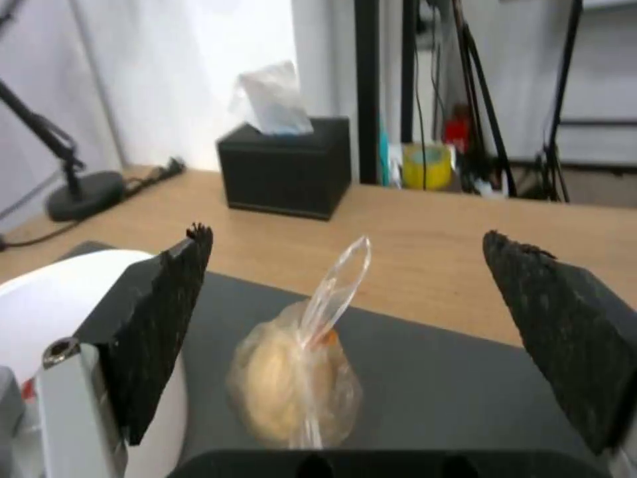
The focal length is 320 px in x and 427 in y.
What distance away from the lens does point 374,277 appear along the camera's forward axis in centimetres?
40.5

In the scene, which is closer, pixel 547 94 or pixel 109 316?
pixel 109 316

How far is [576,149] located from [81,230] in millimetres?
2978

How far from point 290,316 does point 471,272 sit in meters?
0.24

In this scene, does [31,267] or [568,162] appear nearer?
[31,267]

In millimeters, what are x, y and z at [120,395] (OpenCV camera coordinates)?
(-45, 27, 73)

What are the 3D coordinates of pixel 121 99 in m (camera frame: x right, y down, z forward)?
(-0.476, -0.252, 0.771)

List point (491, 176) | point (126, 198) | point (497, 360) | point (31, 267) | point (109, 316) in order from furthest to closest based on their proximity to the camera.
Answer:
point (491, 176) → point (126, 198) → point (31, 267) → point (497, 360) → point (109, 316)

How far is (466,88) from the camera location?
2268mm

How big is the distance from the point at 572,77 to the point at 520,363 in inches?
102.31

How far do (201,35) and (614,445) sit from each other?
0.71m

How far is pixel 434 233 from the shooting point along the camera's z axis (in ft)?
1.51

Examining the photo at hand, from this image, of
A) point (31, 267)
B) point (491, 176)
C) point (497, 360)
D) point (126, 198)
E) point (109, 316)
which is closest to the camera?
point (109, 316)

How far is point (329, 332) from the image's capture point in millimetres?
260

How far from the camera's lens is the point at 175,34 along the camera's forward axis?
648 millimetres

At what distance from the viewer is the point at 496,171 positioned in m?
2.16

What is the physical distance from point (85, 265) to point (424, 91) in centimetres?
158.1

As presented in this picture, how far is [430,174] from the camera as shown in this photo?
83.0cm

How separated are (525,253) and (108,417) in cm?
11.8

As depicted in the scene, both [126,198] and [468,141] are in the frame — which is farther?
[468,141]

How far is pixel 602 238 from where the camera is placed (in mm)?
412

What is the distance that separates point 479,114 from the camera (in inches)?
91.90

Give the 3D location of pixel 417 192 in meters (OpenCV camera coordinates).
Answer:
(0.169, -0.060, 0.554)
